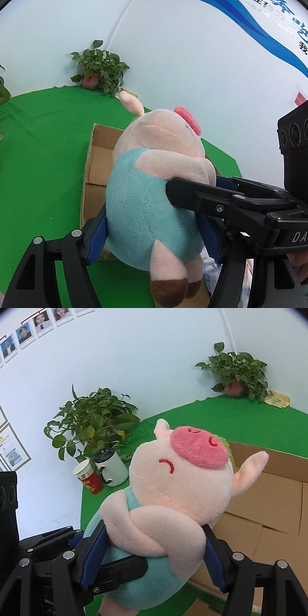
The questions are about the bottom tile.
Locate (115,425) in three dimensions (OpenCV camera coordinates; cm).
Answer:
(-16.4, -15.9, 67.8)

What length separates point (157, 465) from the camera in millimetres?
104

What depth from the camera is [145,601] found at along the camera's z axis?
0.283ft

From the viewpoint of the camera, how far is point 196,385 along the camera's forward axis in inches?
43.29

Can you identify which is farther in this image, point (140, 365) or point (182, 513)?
point (140, 365)

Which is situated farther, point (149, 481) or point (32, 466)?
point (32, 466)

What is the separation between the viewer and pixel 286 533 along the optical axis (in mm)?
220

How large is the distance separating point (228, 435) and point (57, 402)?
939 mm

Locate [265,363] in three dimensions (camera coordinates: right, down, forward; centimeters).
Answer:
(71.9, -67.0, 73.0)

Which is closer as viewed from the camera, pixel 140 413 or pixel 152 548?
pixel 152 548

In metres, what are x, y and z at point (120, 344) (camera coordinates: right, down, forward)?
(-0.199, -0.735, 0.800)

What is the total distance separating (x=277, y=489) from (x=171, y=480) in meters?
0.360

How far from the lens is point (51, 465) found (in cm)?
96.4

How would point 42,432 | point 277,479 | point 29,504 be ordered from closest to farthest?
1. point 277,479
2. point 42,432
3. point 29,504

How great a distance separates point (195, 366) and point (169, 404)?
0.353 metres

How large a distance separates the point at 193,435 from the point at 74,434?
2.495 ft

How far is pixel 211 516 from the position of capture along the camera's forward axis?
0.311ft

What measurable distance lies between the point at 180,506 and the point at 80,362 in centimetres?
101.4

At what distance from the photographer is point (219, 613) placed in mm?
132

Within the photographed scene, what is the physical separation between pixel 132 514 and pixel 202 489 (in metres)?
0.046

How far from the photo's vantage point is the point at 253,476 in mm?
109

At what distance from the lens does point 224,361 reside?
884 mm

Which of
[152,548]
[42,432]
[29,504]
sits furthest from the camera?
[29,504]
